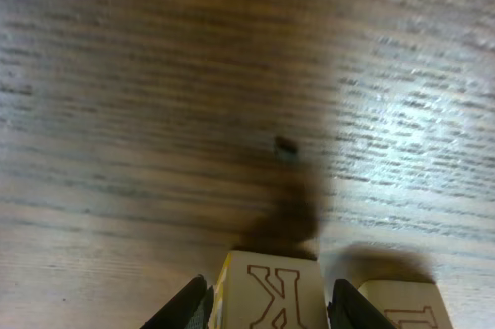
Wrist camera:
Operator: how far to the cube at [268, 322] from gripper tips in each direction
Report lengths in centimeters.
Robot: right 0.0 centimetres, down 0.1 centimetres and back 0.9 centimetres
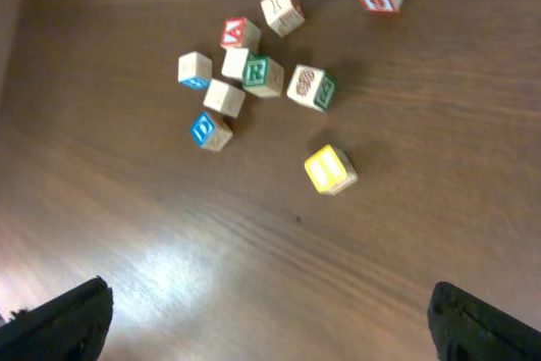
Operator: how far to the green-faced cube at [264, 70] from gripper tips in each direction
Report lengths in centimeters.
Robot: left 0.7 centimetres, up 3.0 centimetres and forward 27.6 centimetres
